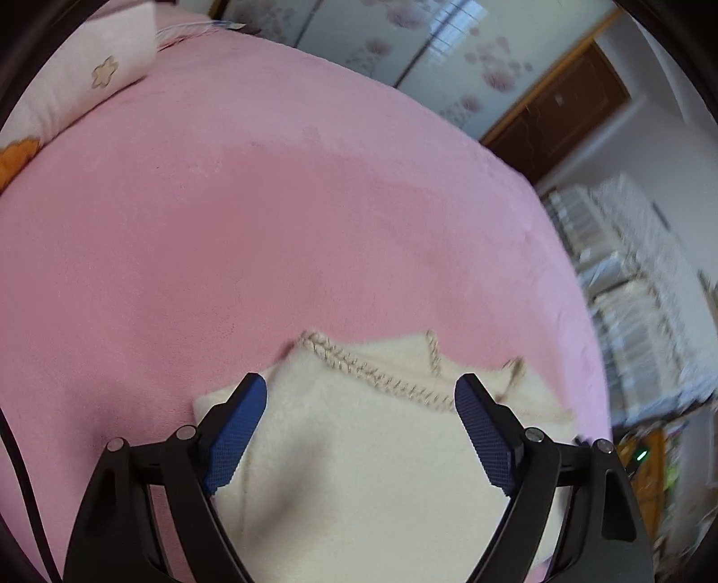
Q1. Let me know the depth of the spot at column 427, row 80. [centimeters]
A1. 126.3 centimeters.

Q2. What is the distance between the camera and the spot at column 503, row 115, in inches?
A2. 53.4 inches.

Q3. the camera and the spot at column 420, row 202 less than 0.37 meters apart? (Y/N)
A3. N.

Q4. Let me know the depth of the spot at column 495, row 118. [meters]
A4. 1.391 meters.

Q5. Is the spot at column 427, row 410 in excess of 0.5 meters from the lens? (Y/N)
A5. N.

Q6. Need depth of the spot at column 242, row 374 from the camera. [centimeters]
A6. 21.3 centimeters.

